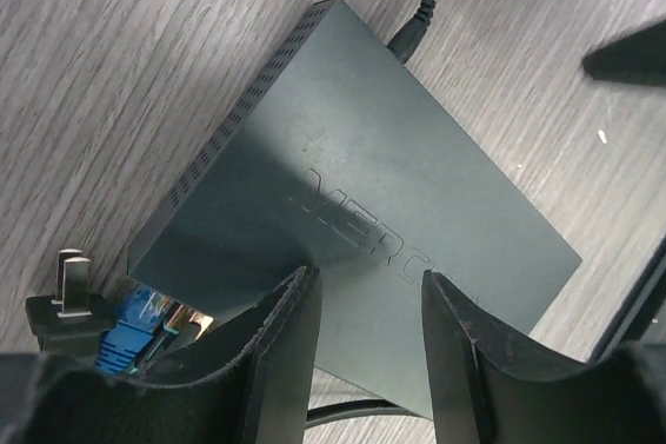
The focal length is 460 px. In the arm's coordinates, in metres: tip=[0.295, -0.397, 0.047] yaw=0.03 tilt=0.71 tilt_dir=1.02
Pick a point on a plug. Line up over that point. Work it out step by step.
Plug: at (68, 319)
Spot straight below the gripper: (352, 264)
Offset right in the image ≈ -0.085 m
Offset up in the image ≈ -0.002 m
Image right, in the arm's axes = (cos(yaw), sin(yaw)) = (cos(0.03), sin(0.03)) = (1.000, 0.030)
Image up, in the arm's axes = (-sin(yaw), cos(yaw)) = (-0.030, 1.000)
Move = offset right * image right + offset up * image up = -0.085 * (1.000, 0.030) + (-0.002) * (-0.030, 1.000) = (-0.085, -0.005) m
Target = tip + move = (0.295, -0.397) + (-0.085, -0.005) = (0.210, -0.402) m
Distance to move = sqrt((-0.085)^2 + (-0.005)^2) = 0.085 m
Already lined up (within 0.02 m)? 0.085 >= 0.02, so no
